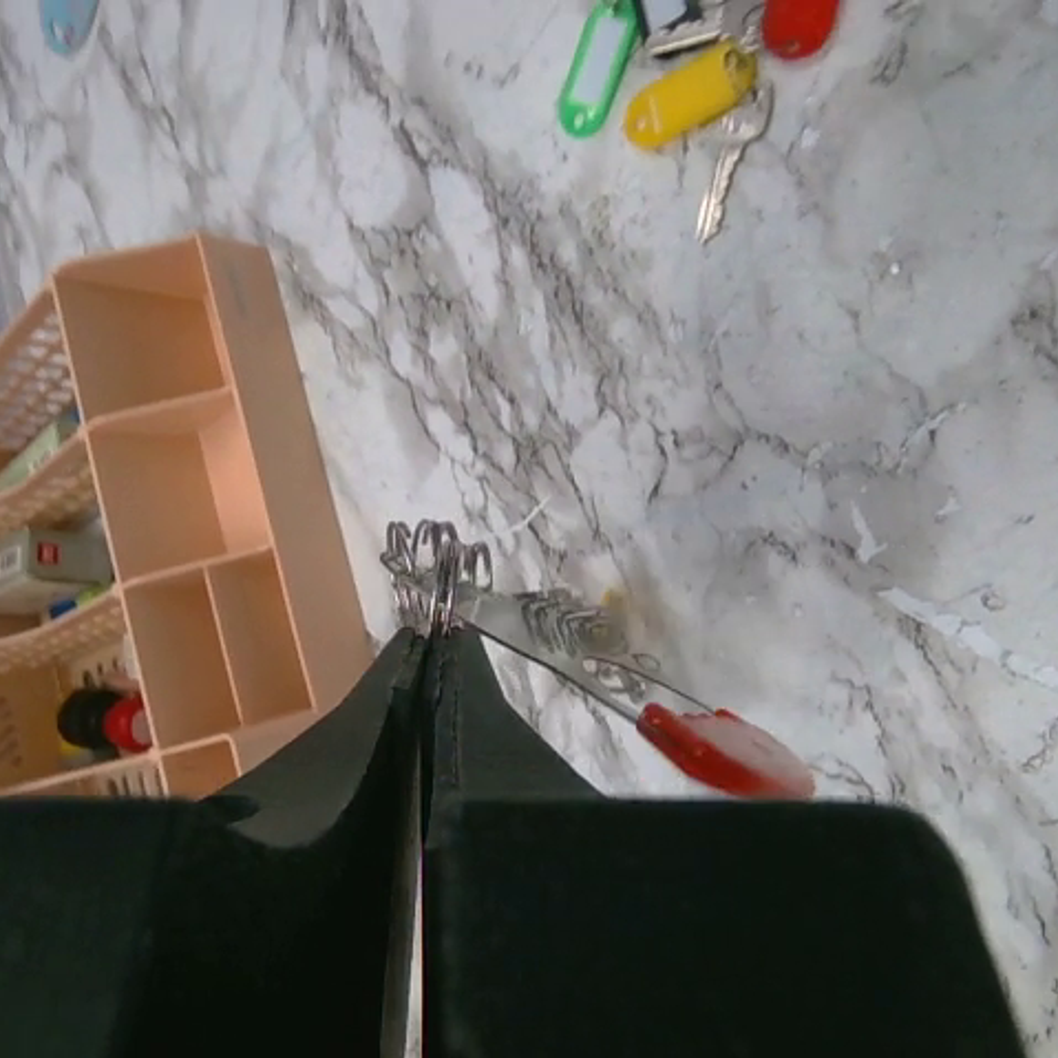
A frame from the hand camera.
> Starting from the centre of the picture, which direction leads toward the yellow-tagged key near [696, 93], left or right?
Right
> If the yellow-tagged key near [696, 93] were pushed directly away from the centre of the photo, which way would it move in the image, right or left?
Right
